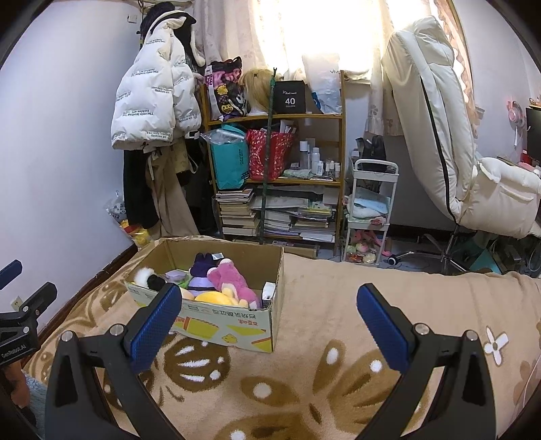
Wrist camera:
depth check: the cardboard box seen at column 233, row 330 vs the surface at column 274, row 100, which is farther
surface at column 274, row 100
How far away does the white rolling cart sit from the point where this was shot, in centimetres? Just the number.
84.0
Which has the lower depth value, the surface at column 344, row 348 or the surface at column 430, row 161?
surface at column 344, row 348
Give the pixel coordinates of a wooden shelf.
column 281, row 182
